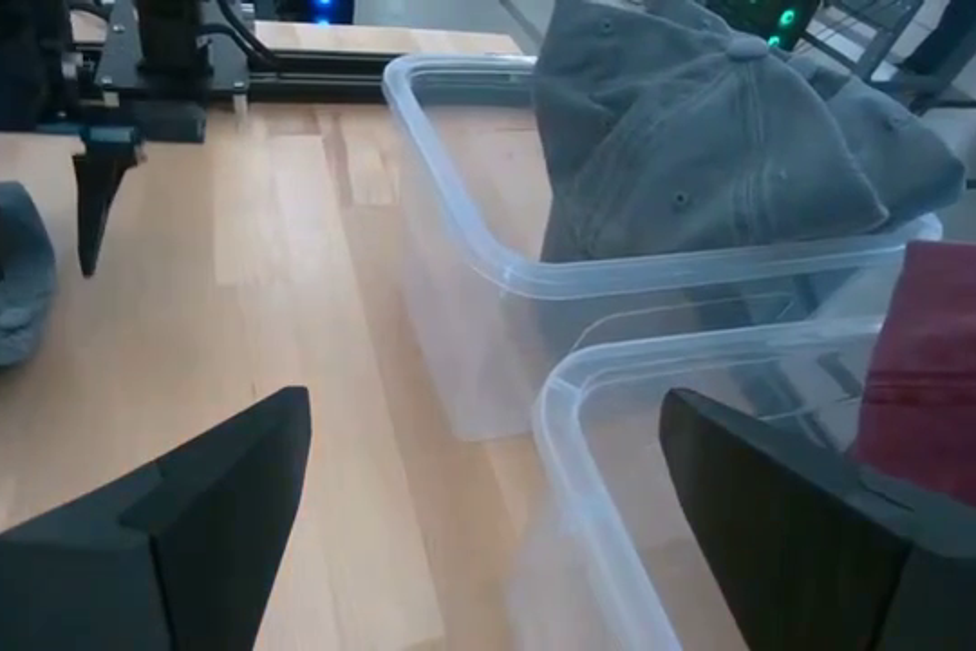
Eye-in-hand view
How far is the hat at (937, 413) displaced sideways from the gripper fingers?
A) left: 15.4 centimeters
B) right: 15.4 centimeters
Answer: B)
Need the left-right offset of the cloth at (723, 145) wrt the fingertips.
A) left: 11.5 centimeters
B) right: 11.5 centimeters
Answer: B)
Say whether I should move up or down, in my camera's view, to point at the cloth at (723, 145).
A) down
B) up
Answer: B)
Is the hat at (937, 413) still farther away than 4.1 centimeters along the line the tool tip is pointing?
A) Yes
B) No
Answer: A)
By how much should the gripper move forward to bring its tips level with the cloth at (723, 145)?
A) 17.3 centimeters
B) 5.5 centimeters
C) 9.8 centimeters
Answer: A)
